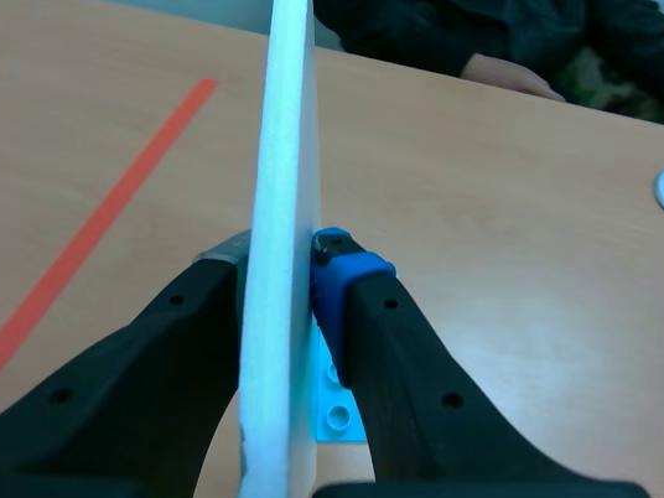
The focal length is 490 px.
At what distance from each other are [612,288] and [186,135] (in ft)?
1.28

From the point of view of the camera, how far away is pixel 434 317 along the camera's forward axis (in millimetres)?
355

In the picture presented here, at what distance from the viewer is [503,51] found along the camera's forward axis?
2.075 ft

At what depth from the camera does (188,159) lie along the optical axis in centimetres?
43.6

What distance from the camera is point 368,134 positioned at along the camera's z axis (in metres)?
0.47

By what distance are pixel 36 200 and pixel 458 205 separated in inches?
13.94

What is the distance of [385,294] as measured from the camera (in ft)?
0.29

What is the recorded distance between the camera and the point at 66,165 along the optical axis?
42.4 cm

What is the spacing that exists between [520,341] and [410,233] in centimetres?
11.9

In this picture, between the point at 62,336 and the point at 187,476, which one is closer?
the point at 187,476

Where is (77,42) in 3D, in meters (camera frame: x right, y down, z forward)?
(-0.281, -0.228, 0.530)

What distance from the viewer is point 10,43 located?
0.52 metres

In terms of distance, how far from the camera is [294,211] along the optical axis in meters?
0.08

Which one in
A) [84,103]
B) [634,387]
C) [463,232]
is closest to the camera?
[634,387]

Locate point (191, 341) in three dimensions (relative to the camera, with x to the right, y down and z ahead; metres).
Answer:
(-0.025, 0.016, 0.087)

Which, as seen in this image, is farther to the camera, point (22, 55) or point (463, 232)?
point (22, 55)

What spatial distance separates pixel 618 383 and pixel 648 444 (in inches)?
1.60
